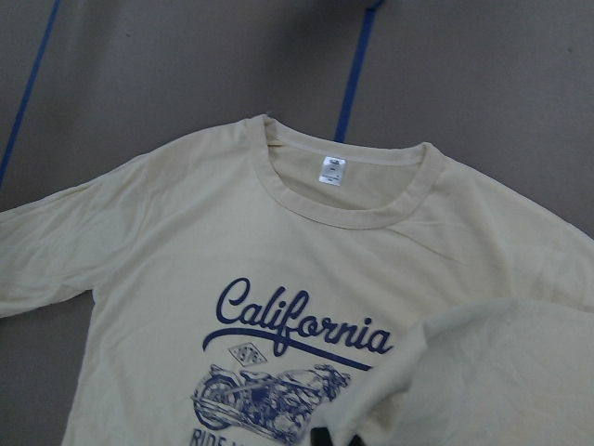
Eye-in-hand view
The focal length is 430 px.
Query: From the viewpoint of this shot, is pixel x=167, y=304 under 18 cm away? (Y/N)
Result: N.
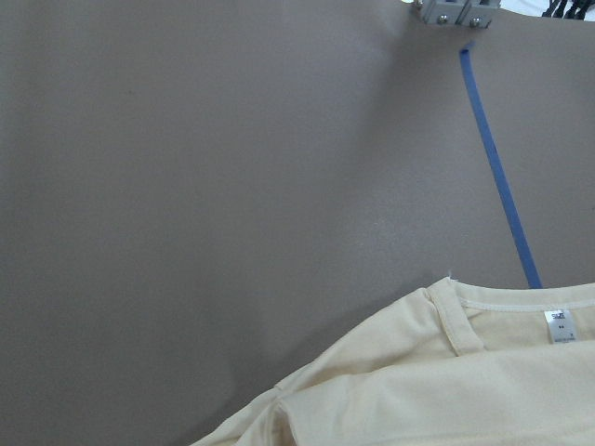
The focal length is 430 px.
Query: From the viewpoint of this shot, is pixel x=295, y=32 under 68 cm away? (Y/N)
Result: Y.
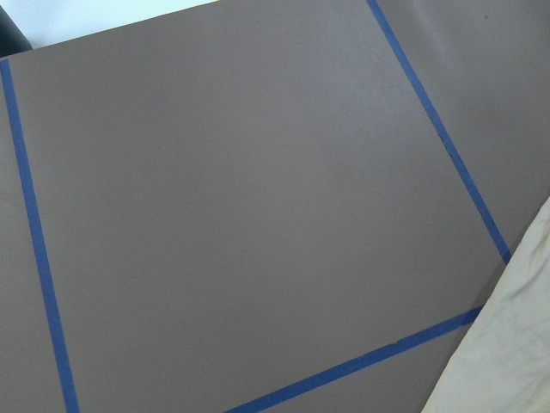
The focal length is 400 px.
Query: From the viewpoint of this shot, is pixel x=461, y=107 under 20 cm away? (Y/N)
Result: N.
